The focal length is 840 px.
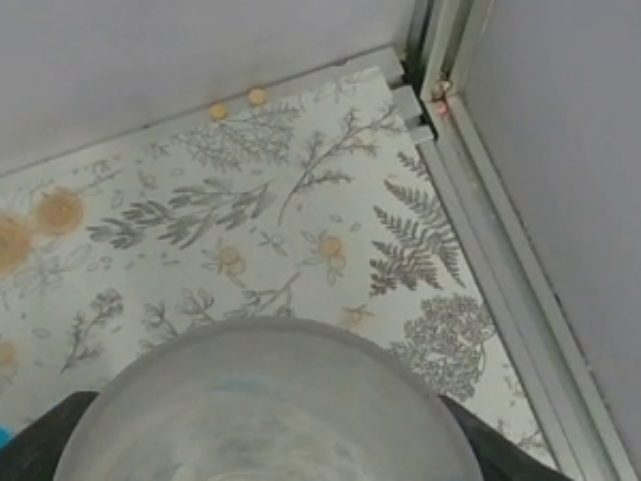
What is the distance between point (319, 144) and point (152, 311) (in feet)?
0.460

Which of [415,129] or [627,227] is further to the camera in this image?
[415,129]

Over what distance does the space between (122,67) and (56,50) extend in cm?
4.4

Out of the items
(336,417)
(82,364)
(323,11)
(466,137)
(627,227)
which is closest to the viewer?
(336,417)

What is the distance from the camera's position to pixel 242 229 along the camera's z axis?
1.597 feet

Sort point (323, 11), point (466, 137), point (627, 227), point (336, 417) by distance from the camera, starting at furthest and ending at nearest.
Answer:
point (466, 137), point (323, 11), point (627, 227), point (336, 417)

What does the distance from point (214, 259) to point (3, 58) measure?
0.155m

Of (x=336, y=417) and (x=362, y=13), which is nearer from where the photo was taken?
(x=336, y=417)

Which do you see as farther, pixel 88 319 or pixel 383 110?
pixel 383 110

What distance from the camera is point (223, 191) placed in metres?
0.495

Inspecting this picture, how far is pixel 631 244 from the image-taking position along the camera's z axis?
425 mm

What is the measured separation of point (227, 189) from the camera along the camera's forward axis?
0.496m

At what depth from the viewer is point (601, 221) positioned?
1.466 ft

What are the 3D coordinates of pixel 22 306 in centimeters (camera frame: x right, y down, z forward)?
(-17.0, 3.8, 46.7)

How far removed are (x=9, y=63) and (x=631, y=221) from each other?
1.042 feet

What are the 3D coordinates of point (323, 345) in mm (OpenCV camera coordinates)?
(0, 13, 106)

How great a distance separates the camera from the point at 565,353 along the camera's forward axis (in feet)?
1.677

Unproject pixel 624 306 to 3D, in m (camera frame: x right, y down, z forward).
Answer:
(0.160, 0.035, 0.449)

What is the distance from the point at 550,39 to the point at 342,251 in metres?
0.155

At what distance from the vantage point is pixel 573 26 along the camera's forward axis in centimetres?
40.9

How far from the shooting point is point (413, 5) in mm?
518

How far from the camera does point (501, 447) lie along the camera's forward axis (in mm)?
118

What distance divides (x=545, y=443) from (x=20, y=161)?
34.4 centimetres
